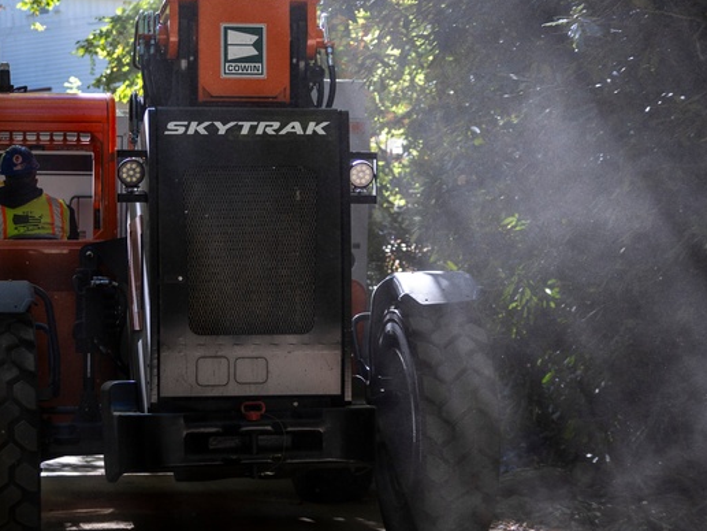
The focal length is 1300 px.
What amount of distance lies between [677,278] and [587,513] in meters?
1.75

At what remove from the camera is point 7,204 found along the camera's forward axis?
319 inches

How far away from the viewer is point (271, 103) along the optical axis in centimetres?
705

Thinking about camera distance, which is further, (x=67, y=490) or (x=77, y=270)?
(x=67, y=490)

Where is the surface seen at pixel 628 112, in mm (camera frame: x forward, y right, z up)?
(7757, 1610, 895)

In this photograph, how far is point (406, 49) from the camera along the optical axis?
10200 mm

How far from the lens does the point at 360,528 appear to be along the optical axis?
8.29 m

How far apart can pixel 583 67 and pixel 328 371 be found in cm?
253

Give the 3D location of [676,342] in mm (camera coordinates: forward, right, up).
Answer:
(7817, 1905, -458)

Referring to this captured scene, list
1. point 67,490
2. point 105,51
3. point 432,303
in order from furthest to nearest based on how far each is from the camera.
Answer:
1. point 105,51
2. point 67,490
3. point 432,303

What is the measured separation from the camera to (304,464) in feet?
21.9

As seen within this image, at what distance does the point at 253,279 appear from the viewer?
6591mm

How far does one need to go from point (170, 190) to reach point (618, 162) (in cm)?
288

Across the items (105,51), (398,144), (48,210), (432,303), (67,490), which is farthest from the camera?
(105,51)

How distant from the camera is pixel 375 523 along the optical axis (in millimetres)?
8523

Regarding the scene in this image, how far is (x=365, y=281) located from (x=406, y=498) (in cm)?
274

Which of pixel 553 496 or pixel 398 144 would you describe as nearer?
pixel 553 496

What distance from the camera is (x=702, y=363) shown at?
7674mm

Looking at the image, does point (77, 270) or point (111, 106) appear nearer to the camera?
point (77, 270)

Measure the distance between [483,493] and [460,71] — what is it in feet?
11.5

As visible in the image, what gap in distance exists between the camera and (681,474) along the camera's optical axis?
8.09 meters

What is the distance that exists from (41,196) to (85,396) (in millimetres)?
1462

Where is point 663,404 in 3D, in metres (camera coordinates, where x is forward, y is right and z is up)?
(8.09, 1.90, -0.85)
